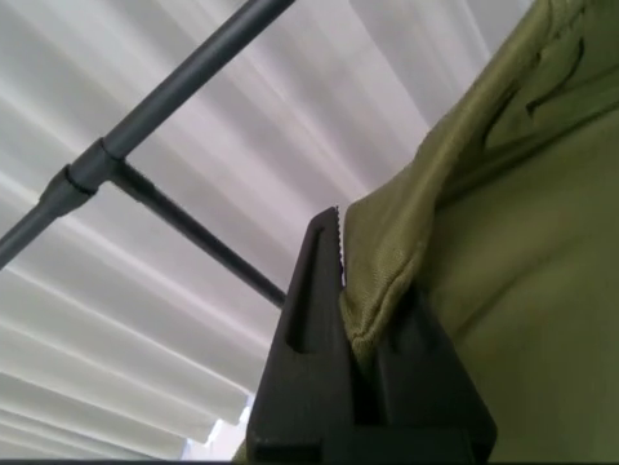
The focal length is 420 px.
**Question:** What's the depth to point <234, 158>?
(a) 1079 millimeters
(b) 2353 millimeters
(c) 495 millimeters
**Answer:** a

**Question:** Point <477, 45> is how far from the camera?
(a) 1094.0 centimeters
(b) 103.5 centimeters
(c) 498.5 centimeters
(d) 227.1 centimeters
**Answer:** b

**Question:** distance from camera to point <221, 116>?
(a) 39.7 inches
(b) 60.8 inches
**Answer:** a

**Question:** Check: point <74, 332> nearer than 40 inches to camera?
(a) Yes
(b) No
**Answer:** b

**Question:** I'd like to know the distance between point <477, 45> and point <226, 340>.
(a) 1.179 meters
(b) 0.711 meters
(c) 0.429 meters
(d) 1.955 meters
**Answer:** a

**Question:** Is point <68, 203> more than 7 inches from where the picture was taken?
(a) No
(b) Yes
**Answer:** b

